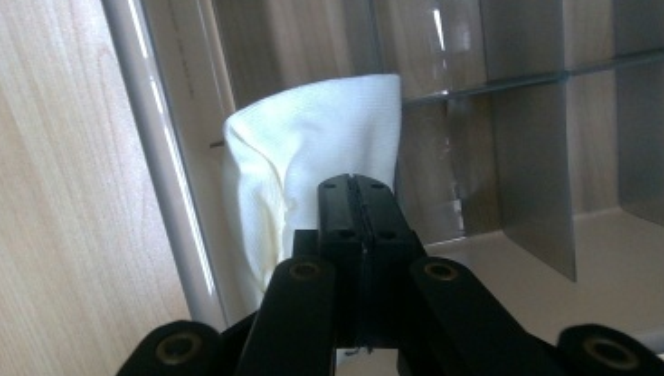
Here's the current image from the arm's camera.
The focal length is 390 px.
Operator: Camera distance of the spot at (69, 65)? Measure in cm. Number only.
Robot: 16.0
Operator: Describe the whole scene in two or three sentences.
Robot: A black gripper reaches up from the bottom of the view towards a white cloth. The cloth sits in a see-through container split into compartments by thin, greyish dividers. A light wood-grain surface is visible on the left.
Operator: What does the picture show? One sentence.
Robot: A black gripper is positioned over a white cloth in a clear container with dividers.
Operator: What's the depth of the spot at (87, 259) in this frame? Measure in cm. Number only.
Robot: 17.7
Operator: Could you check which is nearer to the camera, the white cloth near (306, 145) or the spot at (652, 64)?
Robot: white cloth near (306, 145)
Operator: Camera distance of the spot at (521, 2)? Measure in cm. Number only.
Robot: 16.5
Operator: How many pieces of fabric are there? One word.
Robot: One
